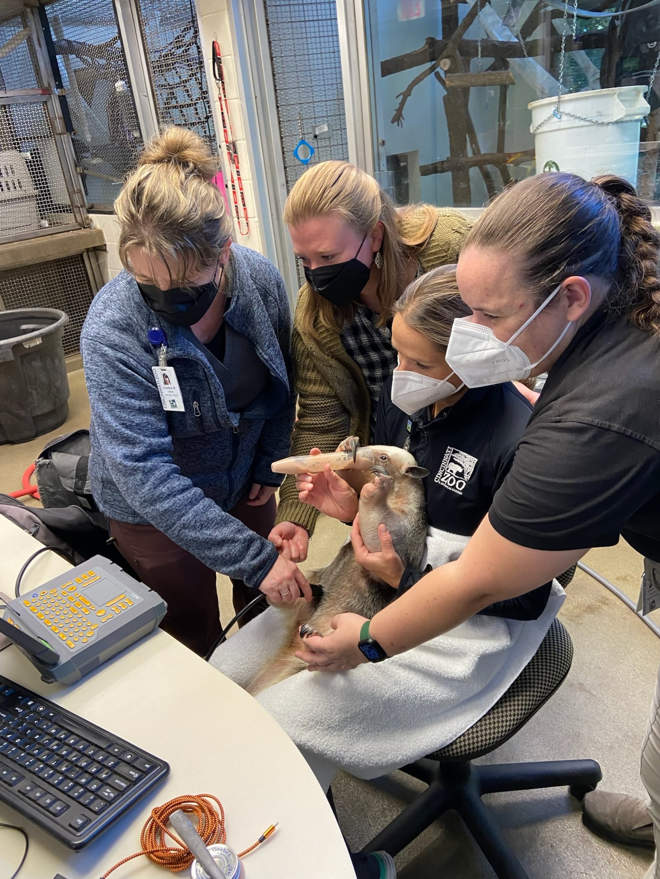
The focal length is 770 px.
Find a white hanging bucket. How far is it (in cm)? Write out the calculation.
Pixel: (590, 132)
Edges: (534, 141), (649, 111)
Span in pixels = √((649 − 534)² + (141 − 111)²) = 119 px
Physical span ≈ 32.8 cm
Depth = focal length × physical span ÷ span in pixels = 770 × 32.8 ÷ 119 = 212.2 cm
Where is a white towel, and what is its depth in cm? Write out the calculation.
Pixel: (392, 687)
Edges: (271, 714), (535, 650)
Span in pixels = √((535 − 271)² + (714 − 650)²) = 272 px
Physical span ≈ 41.9 cm
Depth = focal length × physical span ÷ span in pixels = 770 × 41.9 ÷ 272 = 118.6 cm
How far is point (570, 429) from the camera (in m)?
0.914
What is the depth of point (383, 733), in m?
1.187
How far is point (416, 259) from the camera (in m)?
1.563
